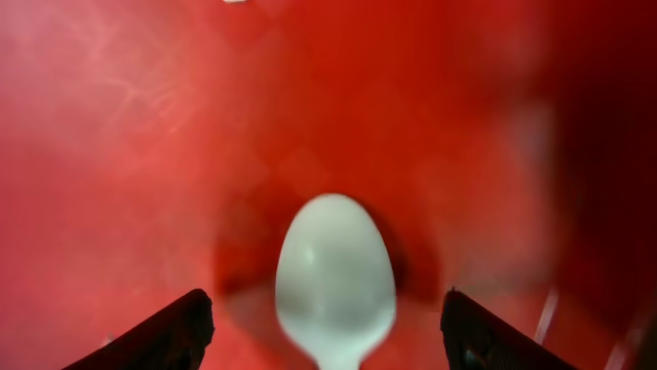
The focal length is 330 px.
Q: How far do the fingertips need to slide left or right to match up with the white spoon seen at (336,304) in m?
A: right: 0.003 m
